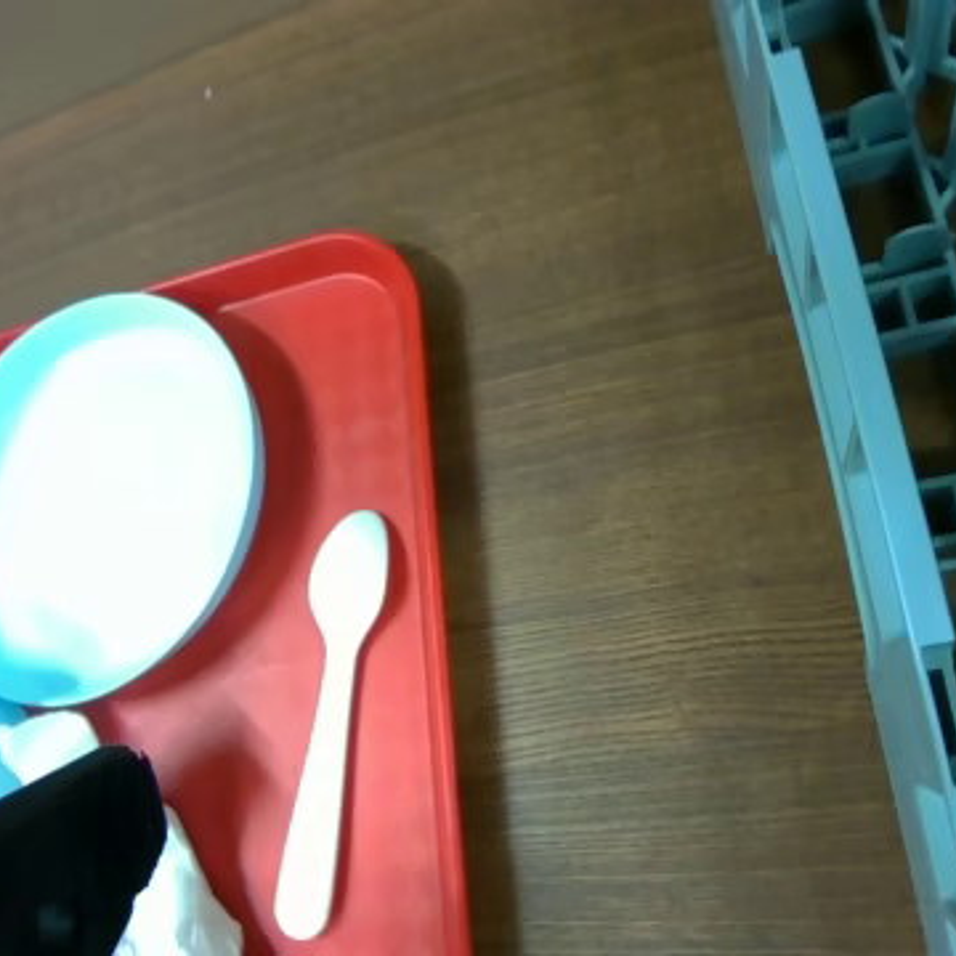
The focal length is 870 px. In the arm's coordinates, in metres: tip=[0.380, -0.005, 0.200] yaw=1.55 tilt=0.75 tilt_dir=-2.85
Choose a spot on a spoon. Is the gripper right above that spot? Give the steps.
Spoon: at (349, 566)
Spot straight below the gripper: (732, 745)
Gap right in the picture ≈ -0.143 m
Gap up in the picture ≈ 0.065 m
Picture right, in the arm's axes = (cos(yaw), sin(yaw)) = (cos(1.55), sin(1.55)) = (0.021, 1.000)
Picture up, in the arm's axes = (-sin(yaw), cos(yaw)) = (-1.000, 0.021)
Move = gap right · picture right + gap up · picture up = -0.143 · (0.021, 1.000) + 0.065 · (-1.000, 0.021) = (-0.068, -0.142) m
Target = tip + move = (0.380, -0.005) + (-0.068, -0.142) = (0.312, -0.147) m
Length of the move = √((-0.068)² + (-0.142)²) = 0.157 m
Lined up (within 0.02 m)? 0.157 ≥ 0.02, so no
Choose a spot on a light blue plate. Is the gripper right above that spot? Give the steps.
Light blue plate: at (96, 479)
Spot straight below the gripper: (732, 745)
Gap right in the picture ≈ -0.282 m
Gap up in the picture ≈ 0.113 m
Picture right, in the arm's axes = (cos(yaw), sin(yaw)) = (cos(1.55), sin(1.55)) = (0.021, 1.000)
Picture up, in the arm's axes = (-sin(yaw), cos(yaw)) = (-1.000, 0.021)
Move = gap right · picture right + gap up · picture up = -0.282 · (0.021, 1.000) + 0.113 · (-1.000, 0.021) = (-0.119, -0.280) m
Target = tip + move = (0.380, -0.005) + (-0.119, -0.280) = (0.261, -0.285) m
Length of the move = √((-0.119)² + (-0.280)²) = 0.304 m
Lined up (within 0.02 m)? 0.304 ≥ 0.02, so no
